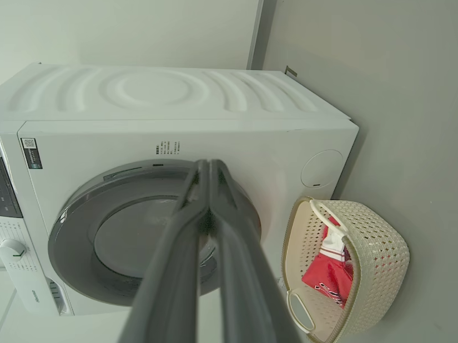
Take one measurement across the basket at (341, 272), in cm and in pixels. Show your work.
Real size: about 24.9 cm
Opposite edges: (283, 267), (403, 278)
Size in the image = sqrt((403 - 283)^2 + (278 - 267)^2) = 121 px
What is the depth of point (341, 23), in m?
0.64
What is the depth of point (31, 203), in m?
0.57
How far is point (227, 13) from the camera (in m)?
0.94
